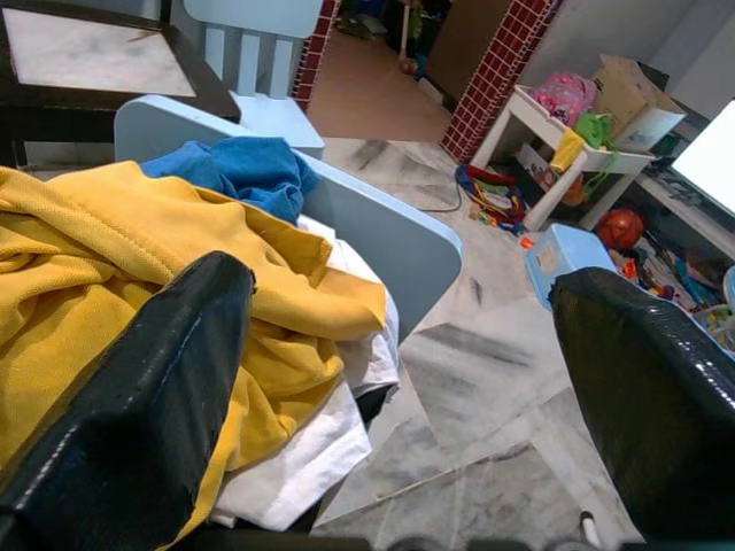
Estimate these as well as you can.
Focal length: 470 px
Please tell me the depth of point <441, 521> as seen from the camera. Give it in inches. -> 36.4
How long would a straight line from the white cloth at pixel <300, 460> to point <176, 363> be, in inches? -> 8.6
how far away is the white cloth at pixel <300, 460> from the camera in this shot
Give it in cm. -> 26.1
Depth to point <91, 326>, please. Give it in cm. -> 19.2
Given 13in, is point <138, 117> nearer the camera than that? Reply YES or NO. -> NO
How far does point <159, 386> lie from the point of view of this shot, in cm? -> 6.1
